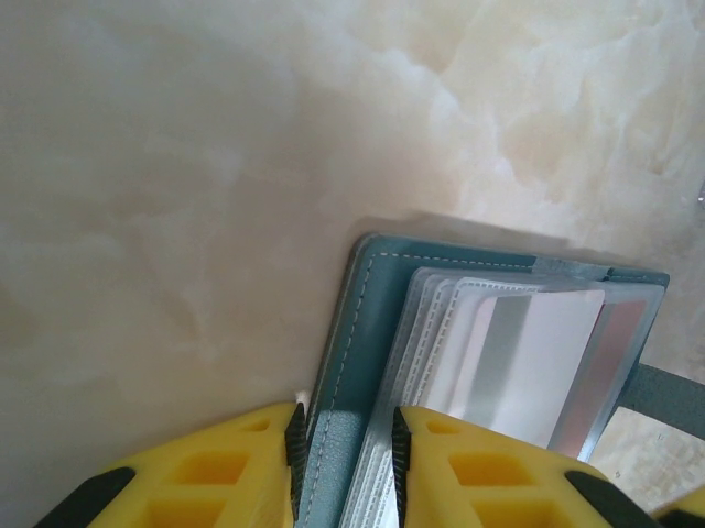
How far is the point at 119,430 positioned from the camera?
0.073 m

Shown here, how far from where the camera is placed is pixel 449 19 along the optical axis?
7.9 cm

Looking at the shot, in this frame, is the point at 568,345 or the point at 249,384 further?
the point at 568,345

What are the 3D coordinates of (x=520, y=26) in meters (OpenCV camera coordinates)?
(0.036, -0.050, 0.089)

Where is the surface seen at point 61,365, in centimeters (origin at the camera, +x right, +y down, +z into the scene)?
(-4.2, 1.5, 6.4)

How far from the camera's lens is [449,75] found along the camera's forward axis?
84 millimetres

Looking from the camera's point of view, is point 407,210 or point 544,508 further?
point 407,210

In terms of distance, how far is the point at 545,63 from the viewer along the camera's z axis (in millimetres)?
97

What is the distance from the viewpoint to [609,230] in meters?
0.141

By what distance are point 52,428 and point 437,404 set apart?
7.1cm

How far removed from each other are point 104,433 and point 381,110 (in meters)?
0.073

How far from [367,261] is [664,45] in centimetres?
11.0

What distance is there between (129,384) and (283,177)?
0.043m

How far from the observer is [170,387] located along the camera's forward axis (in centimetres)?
7.5

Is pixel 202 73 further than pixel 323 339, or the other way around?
pixel 323 339

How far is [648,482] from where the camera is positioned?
0.306 m

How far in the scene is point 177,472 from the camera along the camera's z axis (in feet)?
0.213

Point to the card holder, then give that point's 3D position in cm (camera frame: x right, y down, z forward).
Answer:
[355,319], at (0.2, 1.1, 8.8)
